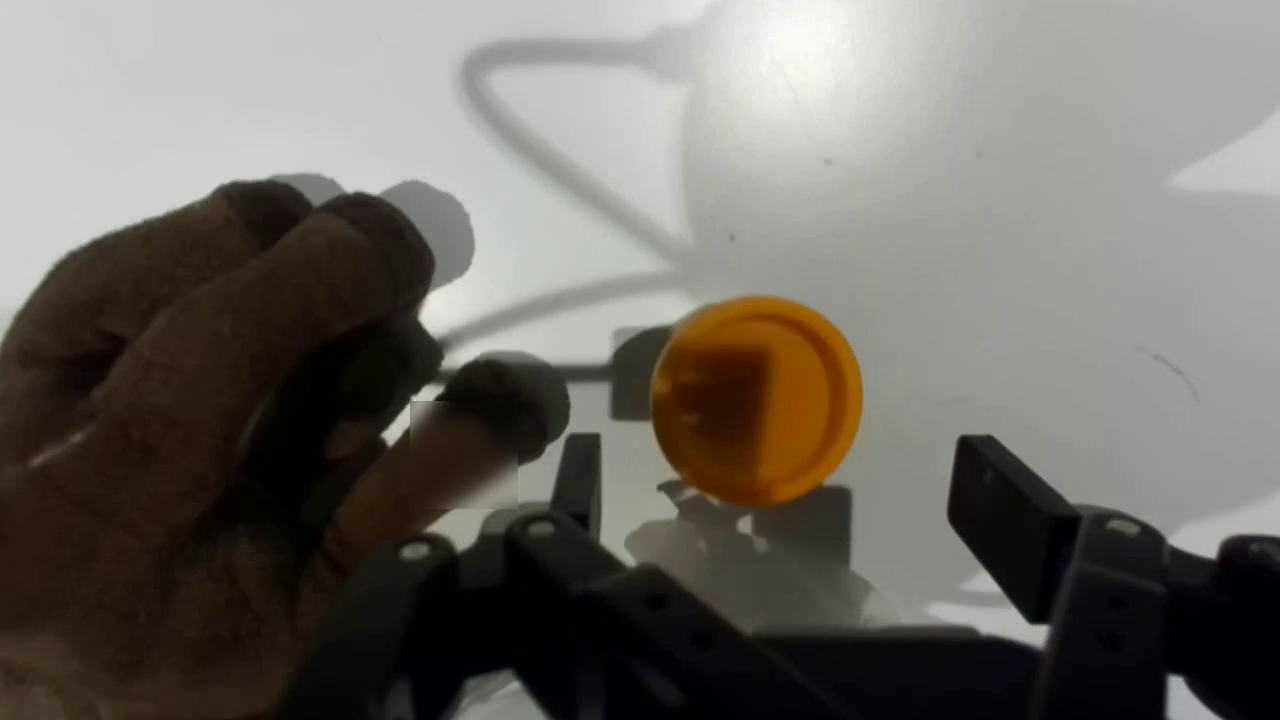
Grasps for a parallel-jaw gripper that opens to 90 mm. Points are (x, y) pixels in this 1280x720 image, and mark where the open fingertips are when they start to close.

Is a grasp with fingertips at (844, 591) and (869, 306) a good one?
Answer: No

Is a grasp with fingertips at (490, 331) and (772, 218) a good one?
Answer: No

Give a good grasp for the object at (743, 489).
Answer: [[630, 460], [844, 295]]

